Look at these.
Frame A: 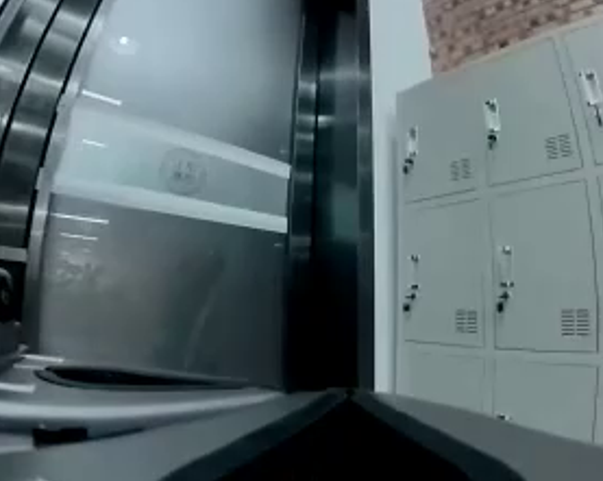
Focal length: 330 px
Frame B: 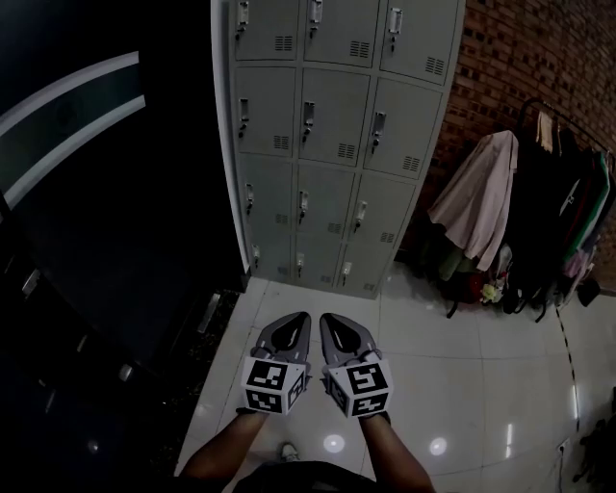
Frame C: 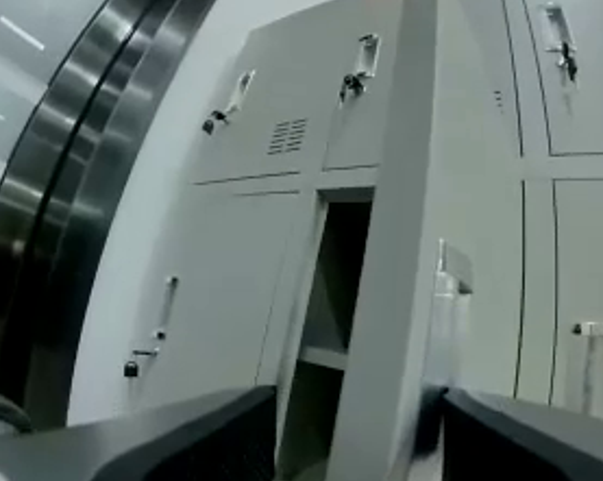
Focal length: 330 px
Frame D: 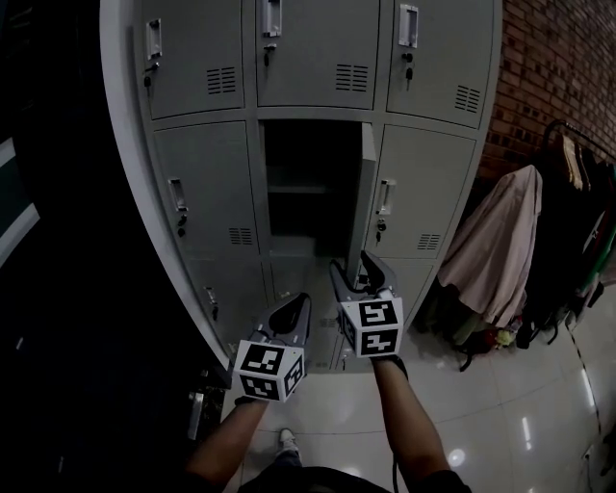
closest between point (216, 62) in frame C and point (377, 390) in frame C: Point (377, 390) in frame C
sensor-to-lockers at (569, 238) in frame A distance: 63 centimetres
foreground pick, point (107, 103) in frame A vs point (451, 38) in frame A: Point (107, 103) in frame A
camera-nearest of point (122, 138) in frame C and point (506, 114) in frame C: Point (506, 114) in frame C
